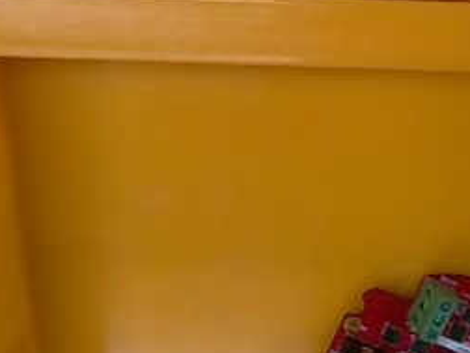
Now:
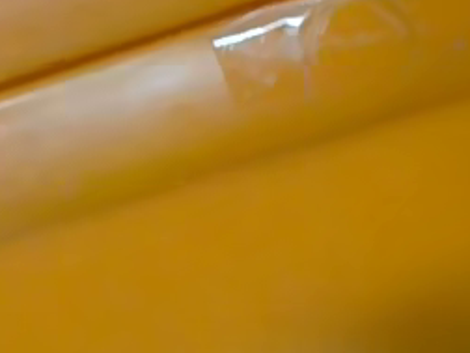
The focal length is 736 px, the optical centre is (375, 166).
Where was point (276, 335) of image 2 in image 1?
[357, 189]
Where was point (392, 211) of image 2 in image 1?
[458, 134]
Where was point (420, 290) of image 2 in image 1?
[455, 188]
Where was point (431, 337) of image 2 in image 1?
[451, 220]
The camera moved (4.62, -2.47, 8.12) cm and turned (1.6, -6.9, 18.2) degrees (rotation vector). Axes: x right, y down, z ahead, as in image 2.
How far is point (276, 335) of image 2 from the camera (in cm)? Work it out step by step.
In image 1: (357, 189)
Lens distortion: small
With the camera's turn undone = (357, 189) rotated by (-1.6, 6.9, -18.2) degrees = (456, 200)
Shift in x = 456 - 276 = 180 px
Pixels from centre = 456 - 375 = 81 px
Depth = (focal length * move right - pixels from centre * move ahead) / shift = (736 * 4.62 - 81 * 8.12) / 180 = (3400.32 - 657.72) / 180 = 2742.6 / 180 = 15.2 cm
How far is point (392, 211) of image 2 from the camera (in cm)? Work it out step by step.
In image 1: (458, 134)
Lens distortion: small
With the camera's turn undone = (458, 134) rotated by (-1.6, 6.9, -18.2) degrees = (536, 115)
Shift in x = 536 - 392 = 144 px
Pixels from centre = 536 - 375 = 161 px
Depth = (focal length * move right - pixels from centre * move ahead) / shift = (736 * 4.62 - 161 * 8.12) / 144 = (3400.32 - 1307.32) / 144 = 2093 / 144 = 14.5 cm
